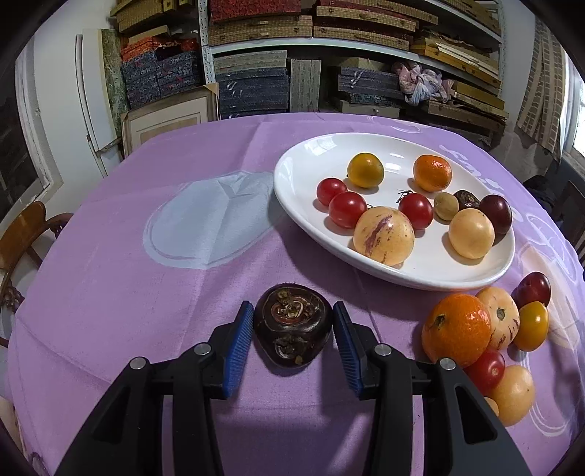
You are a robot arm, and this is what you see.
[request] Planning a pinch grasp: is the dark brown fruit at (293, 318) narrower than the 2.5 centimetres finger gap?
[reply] Nope
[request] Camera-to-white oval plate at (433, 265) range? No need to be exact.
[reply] Approx. 16 centimetres
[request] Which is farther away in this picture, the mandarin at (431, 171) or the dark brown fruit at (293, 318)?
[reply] The mandarin
